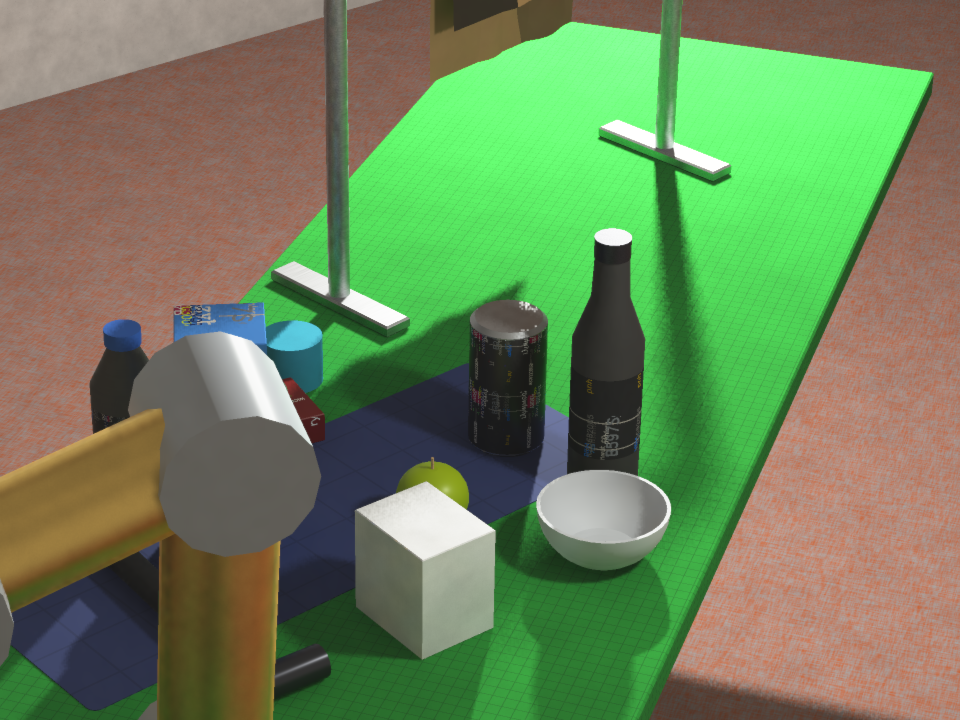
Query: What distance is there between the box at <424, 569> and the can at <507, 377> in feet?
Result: 1.0 ft
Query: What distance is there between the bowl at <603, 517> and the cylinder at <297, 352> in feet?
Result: 1.1 ft
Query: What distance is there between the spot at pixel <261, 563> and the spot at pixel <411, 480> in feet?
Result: 1.8 ft
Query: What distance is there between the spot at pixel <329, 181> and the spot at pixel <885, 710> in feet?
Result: 4.1 ft
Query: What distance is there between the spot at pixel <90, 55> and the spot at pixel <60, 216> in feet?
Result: 1.9 ft
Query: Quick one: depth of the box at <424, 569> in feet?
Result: 6.1 ft
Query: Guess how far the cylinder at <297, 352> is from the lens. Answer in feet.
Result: 7.3 ft
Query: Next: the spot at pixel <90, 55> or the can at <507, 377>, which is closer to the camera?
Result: The can at <507, 377>
